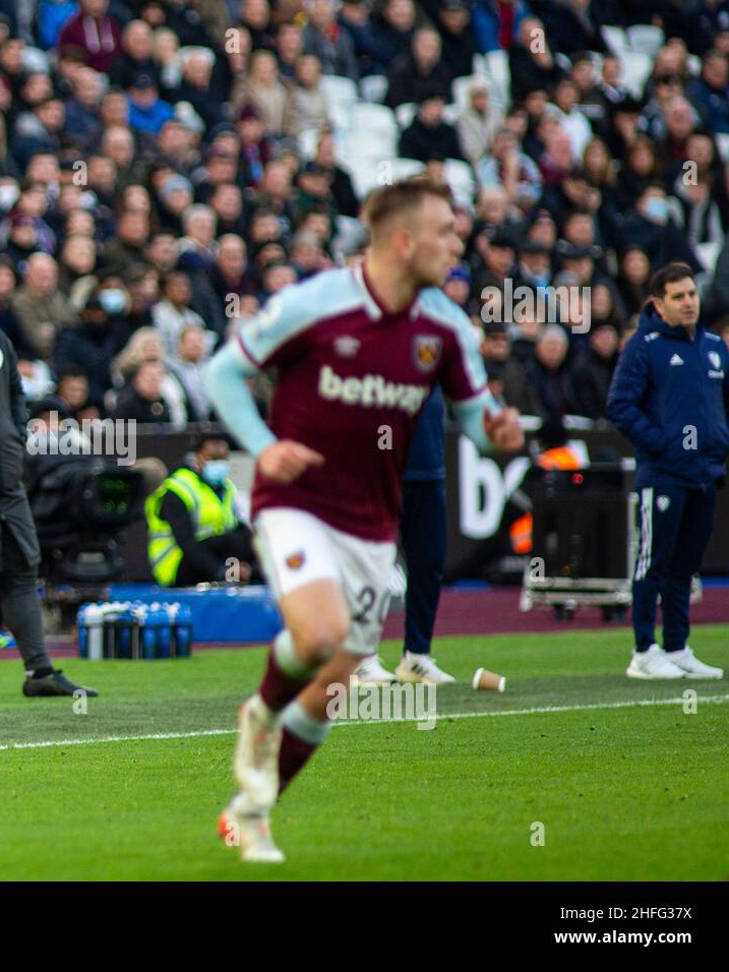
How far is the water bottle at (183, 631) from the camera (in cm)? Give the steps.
Opposite edges: (183, 605), (183, 658)
Real size ≈ 37.3 cm
Size in the image = 658 - 605 = 53 px
Focal length ≈ 2320 px
Distance from the camera = focal length × real size / size in the image = 2320 × 37.3 / 53 = 1632.8 cm
